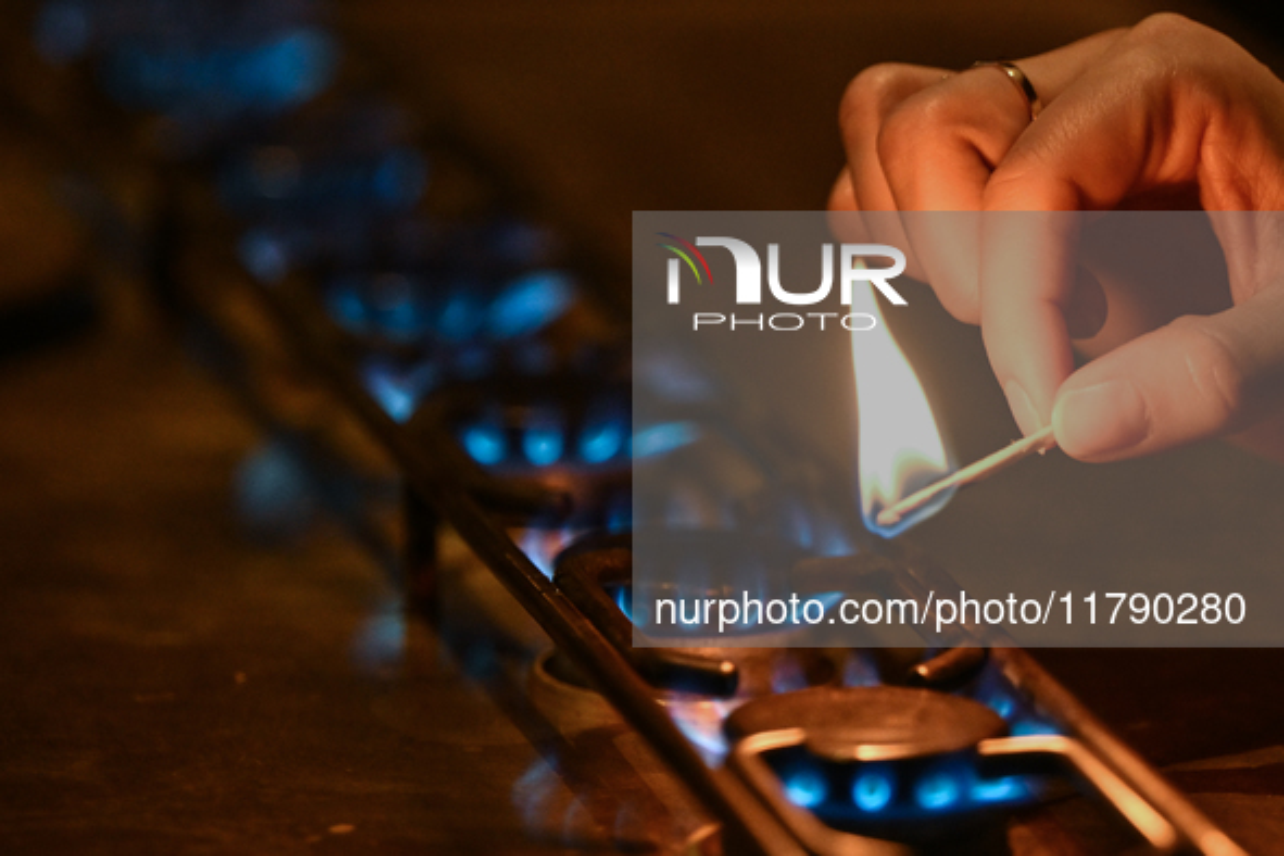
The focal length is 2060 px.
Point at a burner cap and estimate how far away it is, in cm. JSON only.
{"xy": [870, 722], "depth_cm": 50.2}
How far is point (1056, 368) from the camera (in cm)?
55.7
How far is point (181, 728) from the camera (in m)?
0.569
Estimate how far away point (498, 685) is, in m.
0.597
